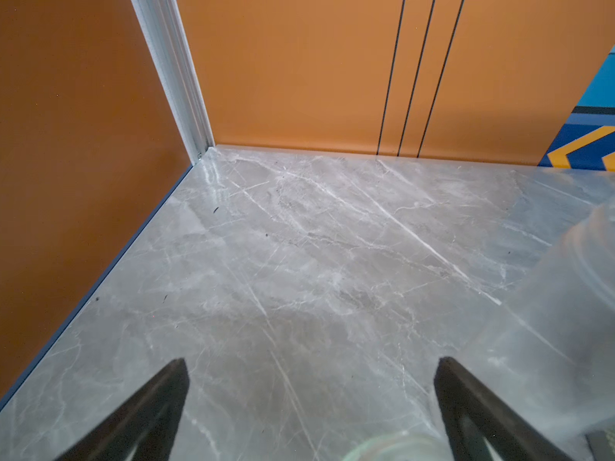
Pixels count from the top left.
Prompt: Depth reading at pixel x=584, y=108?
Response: Along the camera's viewing axis, pixel x=584, y=108 is 37.5 cm out.

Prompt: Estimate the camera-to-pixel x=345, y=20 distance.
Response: In camera coordinates, pixel x=345, y=20 has a depth of 35.2 cm.

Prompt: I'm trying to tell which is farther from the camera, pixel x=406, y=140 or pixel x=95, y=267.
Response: Between pixel x=406, y=140 and pixel x=95, y=267, the object deeper in the scene is pixel x=406, y=140.

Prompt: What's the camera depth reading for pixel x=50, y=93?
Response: Pixel x=50, y=93 lies at roughly 26.1 cm from the camera.

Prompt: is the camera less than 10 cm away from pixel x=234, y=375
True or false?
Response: False

